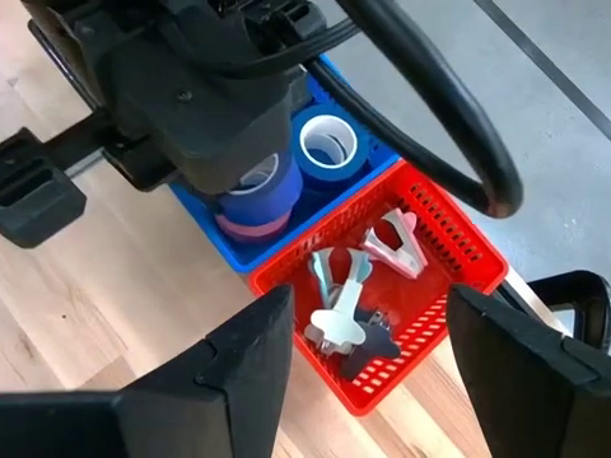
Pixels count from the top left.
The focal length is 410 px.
**What is the depth value of point x=257, y=275?
(A) 26 cm
(B) 7 cm
(C) 14 cm**
(A) 26 cm

**What's farther from the viewpoint: point x=68, y=346 or point x=234, y=106?
(A) point x=68, y=346
(B) point x=234, y=106**
(A) point x=68, y=346

**Of the two, point x=152, y=73 and point x=134, y=269, which is closest to the camera?
(A) point x=134, y=269
(B) point x=152, y=73**
(B) point x=152, y=73

**Can you tell how far point x=69, y=112 is from the camera?
(A) 66 cm
(B) 34 cm
(C) 9 cm
(D) 18 cm**
(B) 34 cm

